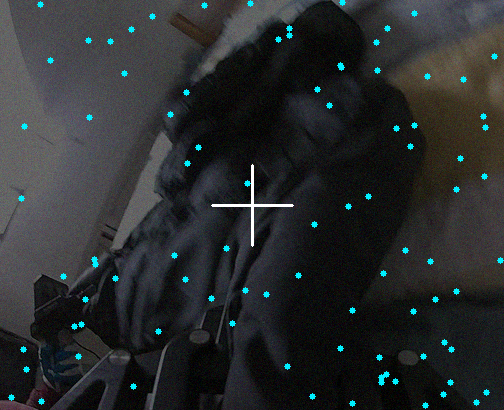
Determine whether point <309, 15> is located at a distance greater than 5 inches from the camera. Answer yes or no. Yes.
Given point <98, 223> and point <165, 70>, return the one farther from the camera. Point <165, 70>.
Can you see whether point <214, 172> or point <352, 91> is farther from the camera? Point <214, 172>.
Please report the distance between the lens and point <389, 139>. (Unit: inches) 5.8 inches.
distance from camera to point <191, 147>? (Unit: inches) 13.1 inches.
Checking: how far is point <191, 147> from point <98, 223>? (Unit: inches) 57.0 inches.
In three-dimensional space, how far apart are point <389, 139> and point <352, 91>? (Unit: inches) 2.0 inches.
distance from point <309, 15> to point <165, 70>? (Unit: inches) 88.1 inches.
